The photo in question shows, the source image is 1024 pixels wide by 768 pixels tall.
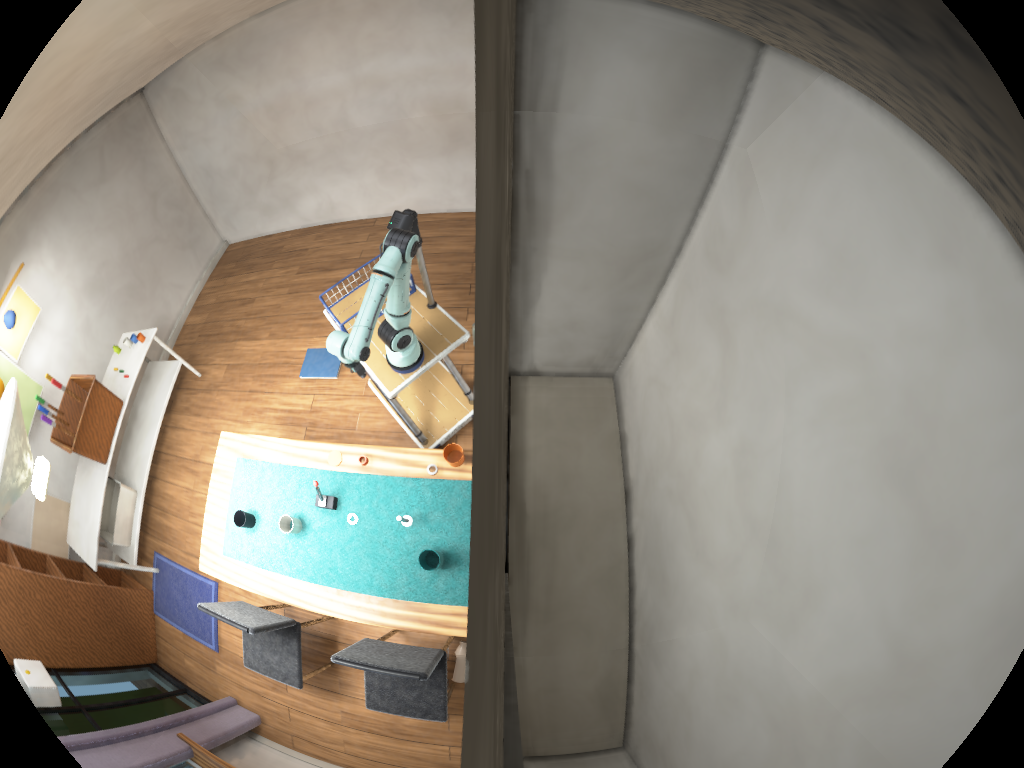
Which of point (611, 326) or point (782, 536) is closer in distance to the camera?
point (782, 536)

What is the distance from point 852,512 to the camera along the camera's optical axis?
485mm

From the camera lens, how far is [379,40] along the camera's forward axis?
5.598 ft

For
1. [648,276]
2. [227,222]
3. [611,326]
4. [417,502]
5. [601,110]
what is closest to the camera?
[601,110]

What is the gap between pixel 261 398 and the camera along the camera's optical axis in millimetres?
2444

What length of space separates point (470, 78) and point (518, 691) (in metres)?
4.54

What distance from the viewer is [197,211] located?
2.75 meters

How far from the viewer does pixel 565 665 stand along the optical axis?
1.61 meters

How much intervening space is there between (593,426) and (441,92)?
3.09m

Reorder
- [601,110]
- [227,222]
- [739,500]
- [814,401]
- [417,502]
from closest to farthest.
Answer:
[814,401] → [601,110] → [739,500] → [417,502] → [227,222]

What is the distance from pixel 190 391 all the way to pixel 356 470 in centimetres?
271.9

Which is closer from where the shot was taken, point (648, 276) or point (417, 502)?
point (417, 502)

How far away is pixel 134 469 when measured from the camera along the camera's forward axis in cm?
172.7

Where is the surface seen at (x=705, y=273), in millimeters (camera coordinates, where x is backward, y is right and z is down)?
(-1223, 793, -453)

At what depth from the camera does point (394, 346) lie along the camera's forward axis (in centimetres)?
130.1

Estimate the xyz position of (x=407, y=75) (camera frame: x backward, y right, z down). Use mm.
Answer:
(-2059, -900, -2658)

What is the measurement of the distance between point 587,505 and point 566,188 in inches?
70.99

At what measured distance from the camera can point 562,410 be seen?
7.858 ft

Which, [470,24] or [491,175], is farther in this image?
[470,24]

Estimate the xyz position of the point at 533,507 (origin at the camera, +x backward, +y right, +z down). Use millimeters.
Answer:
(-2089, 135, 777)

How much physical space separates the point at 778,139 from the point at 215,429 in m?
4.00

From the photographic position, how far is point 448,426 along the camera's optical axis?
224.1cm

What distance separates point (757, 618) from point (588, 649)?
1.32m
